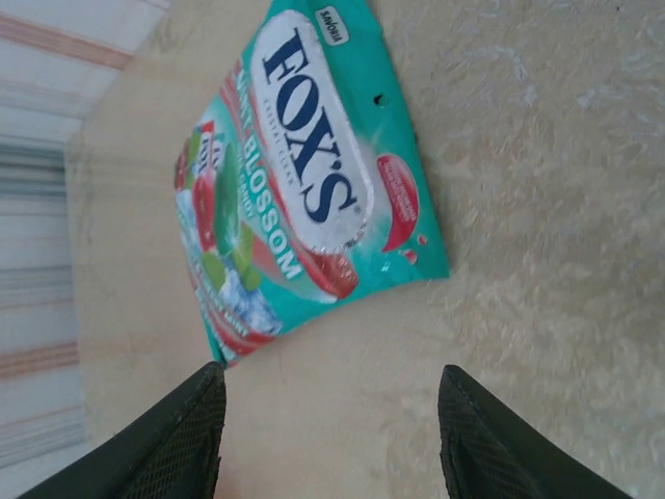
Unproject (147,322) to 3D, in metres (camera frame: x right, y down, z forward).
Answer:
(-0.151, 0.063, 0.337)

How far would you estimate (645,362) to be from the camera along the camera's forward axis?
0.329 ft

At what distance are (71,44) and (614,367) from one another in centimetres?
39.8

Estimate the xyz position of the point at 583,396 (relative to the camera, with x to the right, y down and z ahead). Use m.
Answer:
(0.069, 0.041, 0.110)

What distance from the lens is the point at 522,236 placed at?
12.1cm

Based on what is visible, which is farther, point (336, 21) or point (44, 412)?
point (44, 412)

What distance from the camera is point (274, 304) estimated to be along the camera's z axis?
0.168m

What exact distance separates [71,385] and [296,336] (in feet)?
1.680

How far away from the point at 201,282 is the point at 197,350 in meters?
0.084

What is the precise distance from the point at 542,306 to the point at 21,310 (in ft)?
2.035

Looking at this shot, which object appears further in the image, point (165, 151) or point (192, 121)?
point (165, 151)

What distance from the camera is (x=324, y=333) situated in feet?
0.601

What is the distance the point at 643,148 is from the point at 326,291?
0.100 m

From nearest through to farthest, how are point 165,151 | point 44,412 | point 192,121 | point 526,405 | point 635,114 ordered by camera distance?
point 635,114, point 526,405, point 192,121, point 165,151, point 44,412

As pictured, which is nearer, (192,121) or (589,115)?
(589,115)

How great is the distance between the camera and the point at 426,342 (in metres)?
0.145

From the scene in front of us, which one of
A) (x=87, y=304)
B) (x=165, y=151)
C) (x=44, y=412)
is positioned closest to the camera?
(x=165, y=151)

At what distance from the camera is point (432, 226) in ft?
0.435

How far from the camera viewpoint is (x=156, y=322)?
32.2cm

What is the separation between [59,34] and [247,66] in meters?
0.229

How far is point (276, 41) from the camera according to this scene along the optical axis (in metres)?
0.158

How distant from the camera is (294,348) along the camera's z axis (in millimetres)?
199

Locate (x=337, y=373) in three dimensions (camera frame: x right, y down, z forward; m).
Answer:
(0.003, 0.055, 0.179)
